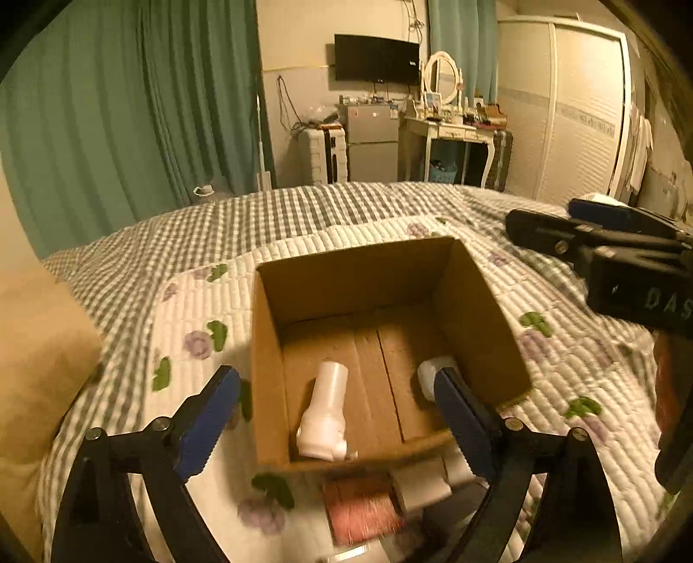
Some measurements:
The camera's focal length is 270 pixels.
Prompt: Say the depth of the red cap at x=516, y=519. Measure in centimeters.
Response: Not in view.

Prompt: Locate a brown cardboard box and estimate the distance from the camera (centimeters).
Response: x=477, y=303, 25.1 centimeters

